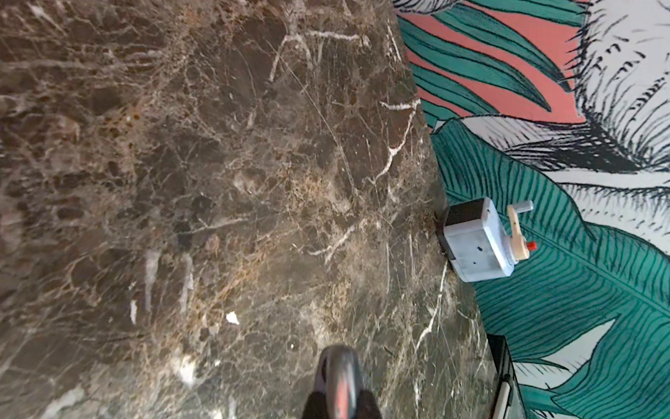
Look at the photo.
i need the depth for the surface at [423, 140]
approximately 448 mm

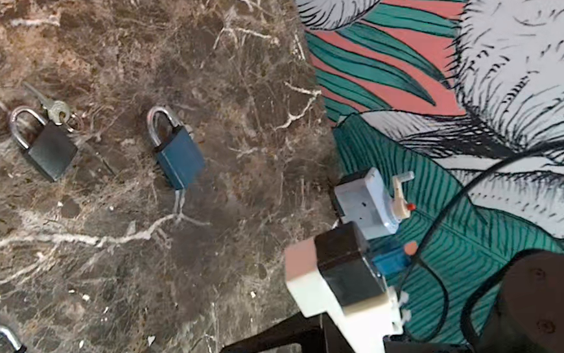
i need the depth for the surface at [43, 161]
approximately 264 mm

